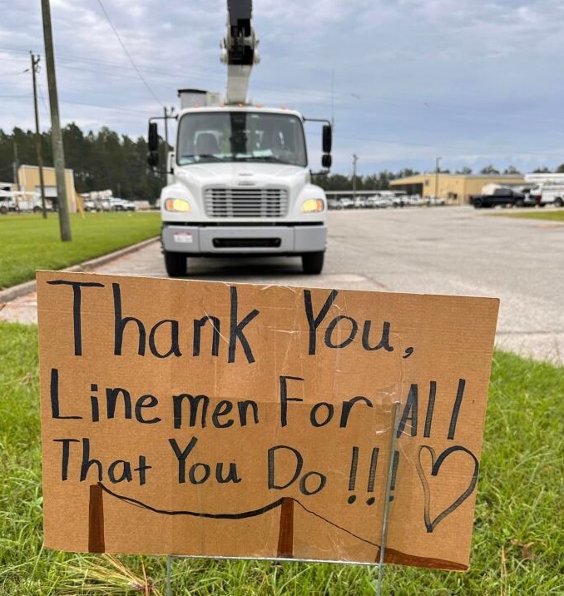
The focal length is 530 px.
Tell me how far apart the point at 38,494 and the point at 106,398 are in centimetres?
99

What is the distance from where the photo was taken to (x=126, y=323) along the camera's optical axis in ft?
3.79

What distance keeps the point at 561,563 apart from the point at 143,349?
54.4 inches

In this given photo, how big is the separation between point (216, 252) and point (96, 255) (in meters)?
2.91

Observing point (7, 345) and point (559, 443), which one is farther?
point (7, 345)

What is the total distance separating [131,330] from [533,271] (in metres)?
8.06

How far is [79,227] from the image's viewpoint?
19.6 metres

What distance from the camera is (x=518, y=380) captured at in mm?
3019

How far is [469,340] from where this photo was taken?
1.13 m

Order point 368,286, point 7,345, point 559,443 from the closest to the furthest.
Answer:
point 559,443 → point 7,345 → point 368,286

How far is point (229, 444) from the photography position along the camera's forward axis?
4.01 ft

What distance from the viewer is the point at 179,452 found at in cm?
123

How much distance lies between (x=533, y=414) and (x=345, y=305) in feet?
6.18

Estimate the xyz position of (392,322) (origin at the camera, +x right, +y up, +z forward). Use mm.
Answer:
(239, -53, 1134)

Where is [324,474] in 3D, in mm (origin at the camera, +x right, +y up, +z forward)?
(101, -416, 1232)

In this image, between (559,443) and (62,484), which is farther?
(559,443)

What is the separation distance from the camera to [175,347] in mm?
1159

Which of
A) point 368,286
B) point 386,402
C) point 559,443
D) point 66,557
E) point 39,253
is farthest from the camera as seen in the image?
point 39,253

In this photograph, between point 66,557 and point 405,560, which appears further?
point 66,557

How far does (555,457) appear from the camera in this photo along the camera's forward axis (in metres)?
2.15

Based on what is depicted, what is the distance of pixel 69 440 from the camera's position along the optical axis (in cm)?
122

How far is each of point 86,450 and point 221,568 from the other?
25.9 inches

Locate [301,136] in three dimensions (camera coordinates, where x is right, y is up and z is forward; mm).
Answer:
(317, 2590, 8456)
